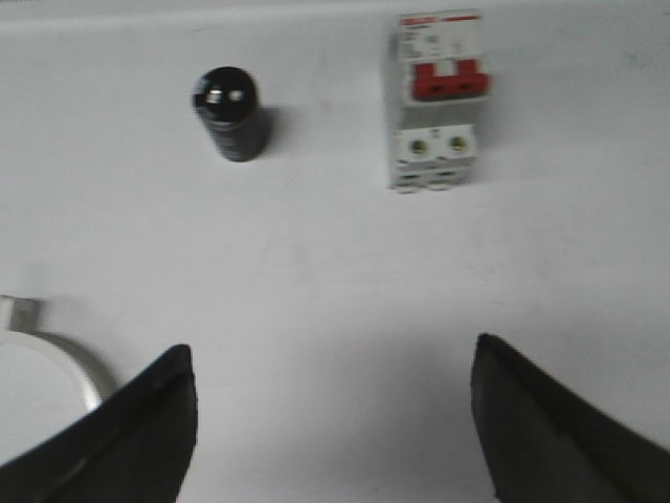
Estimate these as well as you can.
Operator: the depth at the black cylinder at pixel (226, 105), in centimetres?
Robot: 23.2 centimetres
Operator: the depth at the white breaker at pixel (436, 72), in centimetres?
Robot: 21.6 centimetres
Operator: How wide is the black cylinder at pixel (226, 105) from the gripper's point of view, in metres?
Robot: 0.027 metres
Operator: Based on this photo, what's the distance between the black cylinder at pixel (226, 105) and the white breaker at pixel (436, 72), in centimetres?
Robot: 9.2 centimetres
